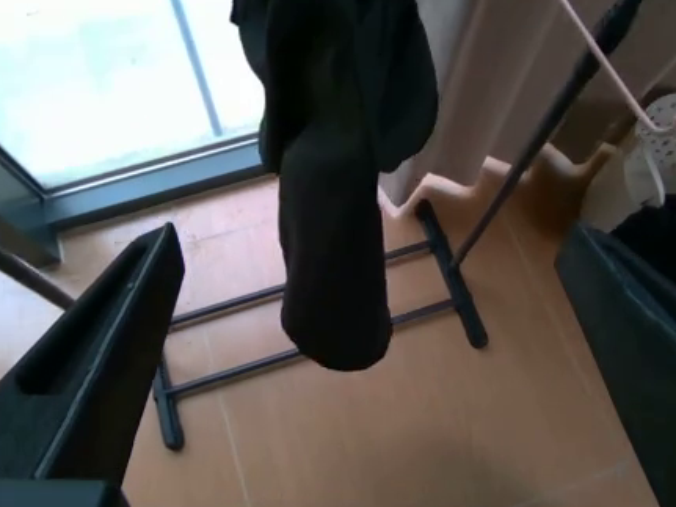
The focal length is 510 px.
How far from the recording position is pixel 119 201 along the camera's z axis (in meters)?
1.21

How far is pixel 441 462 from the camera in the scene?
1.10m

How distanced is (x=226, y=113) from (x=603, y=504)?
1.23 m

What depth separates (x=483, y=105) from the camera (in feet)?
3.48

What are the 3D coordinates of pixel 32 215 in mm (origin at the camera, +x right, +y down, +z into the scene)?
(-695, -86, 1154)

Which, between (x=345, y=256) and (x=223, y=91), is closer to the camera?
(x=345, y=256)

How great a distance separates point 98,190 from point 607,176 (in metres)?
1.19

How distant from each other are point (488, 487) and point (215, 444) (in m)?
0.59

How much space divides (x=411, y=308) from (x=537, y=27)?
0.65 m

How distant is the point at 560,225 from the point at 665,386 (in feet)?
4.29

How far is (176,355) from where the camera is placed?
1161mm

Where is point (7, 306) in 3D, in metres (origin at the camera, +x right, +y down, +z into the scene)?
(-0.771, 0.124, 1.179)

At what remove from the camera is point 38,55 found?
36.50 inches

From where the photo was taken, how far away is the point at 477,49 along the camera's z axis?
3.058 ft

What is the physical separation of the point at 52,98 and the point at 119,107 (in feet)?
0.44

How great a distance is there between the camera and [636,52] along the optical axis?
1.04 m

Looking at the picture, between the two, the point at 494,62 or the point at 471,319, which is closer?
the point at 494,62

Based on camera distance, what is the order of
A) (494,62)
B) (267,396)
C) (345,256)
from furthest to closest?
(267,396) → (494,62) → (345,256)

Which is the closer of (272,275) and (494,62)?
(494,62)

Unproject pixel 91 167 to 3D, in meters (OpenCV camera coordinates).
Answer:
(-0.588, -0.207, 1.218)

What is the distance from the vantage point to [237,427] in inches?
43.66

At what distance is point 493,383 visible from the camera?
1.18 meters

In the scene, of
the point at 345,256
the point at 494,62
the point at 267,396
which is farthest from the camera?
the point at 267,396
